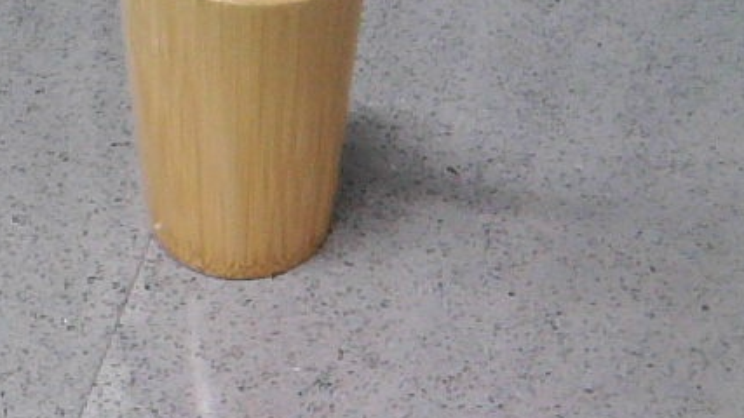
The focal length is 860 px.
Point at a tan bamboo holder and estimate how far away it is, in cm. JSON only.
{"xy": [241, 58], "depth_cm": 26.6}
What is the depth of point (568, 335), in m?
0.355
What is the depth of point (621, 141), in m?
0.429
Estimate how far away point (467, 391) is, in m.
0.334
